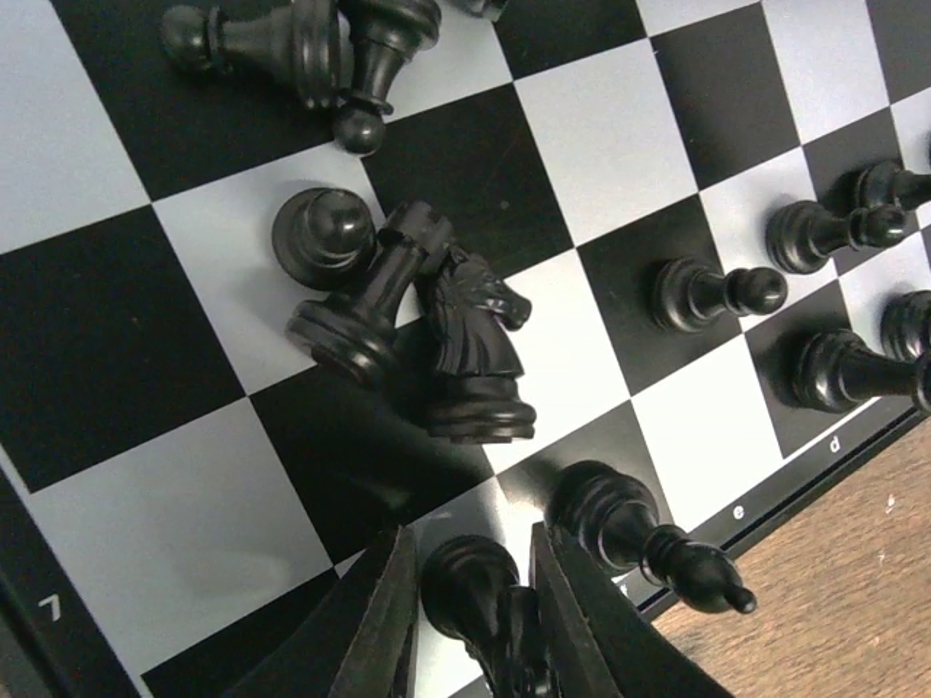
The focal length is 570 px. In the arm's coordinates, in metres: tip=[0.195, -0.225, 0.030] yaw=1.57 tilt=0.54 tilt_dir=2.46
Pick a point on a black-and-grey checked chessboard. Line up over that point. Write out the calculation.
Black-and-grey checked chessboard: at (201, 476)
Going straight down, the gripper lands at: (474, 561)
Gap right in the image: about -0.042 m
Gap up in the image: about 0.017 m
Image right, in the arm's axes = (cos(yaw), sin(yaw)) = (cos(1.57), sin(1.57)) = (0.001, 1.000)
Image up, in the arm's axes = (-sin(yaw), cos(yaw)) = (-1.000, 0.001)
Move = gap right * image right + gap up * image up = -0.042 * (0.001, 1.000) + 0.017 * (-1.000, 0.001) = (-0.017, -0.042) m
New position = tip + move = (0.195, -0.225) + (-0.017, -0.042) = (0.178, -0.267) m
Distance to move = sqrt((-0.017)^2 + (-0.042)^2) = 0.045 m
Lined up before moving (within 0.02 m)? 0.045 >= 0.02, so no
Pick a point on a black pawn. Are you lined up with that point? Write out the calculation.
Black pawn: at (693, 294)
Going straight down, the gripper lands at: (474, 561)
Gap right in the image: about 0.043 m
Gap up in the image: about 0.045 m
Image right, in the arm's axes = (cos(yaw), sin(yaw)) = (cos(1.57), sin(1.57)) = (0.001, 1.000)
Image up, in the arm's axes = (-sin(yaw), cos(yaw)) = (-1.000, 0.001)
Move = gap right * image right + gap up * image up = 0.043 * (0.001, 1.000) + 0.045 * (-1.000, 0.001) = (-0.045, 0.043) m
New position = tip + move = (0.195, -0.225) + (-0.045, 0.043) = (0.150, -0.182) m
Distance to move = sqrt((-0.045)^2 + 0.043^2) = 0.062 m
Lined up (within 0.02 m)? 0.062 >= 0.02, so no
